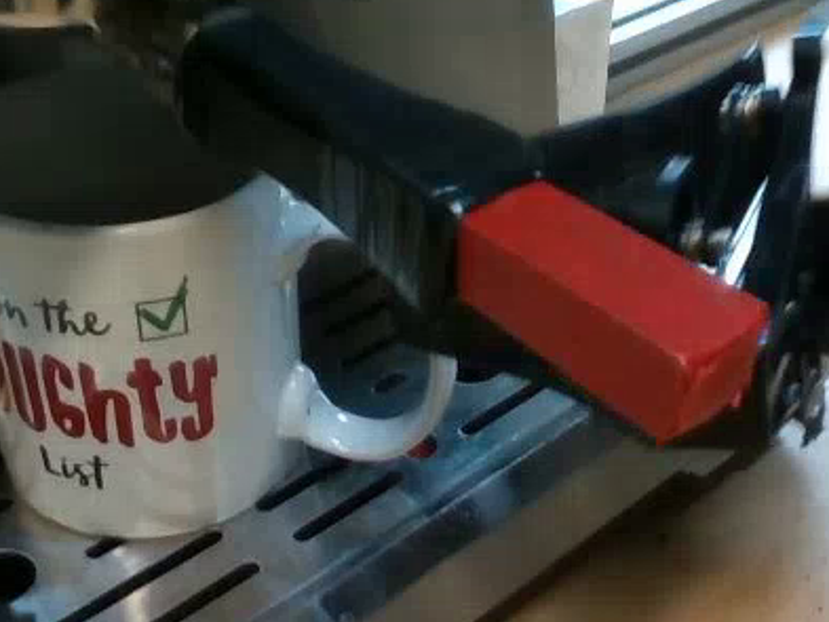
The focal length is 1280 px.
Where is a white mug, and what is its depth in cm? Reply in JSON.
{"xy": [123, 268], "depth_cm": 27.7}
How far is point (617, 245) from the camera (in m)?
0.19
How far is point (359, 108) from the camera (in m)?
0.21
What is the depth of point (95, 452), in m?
0.31
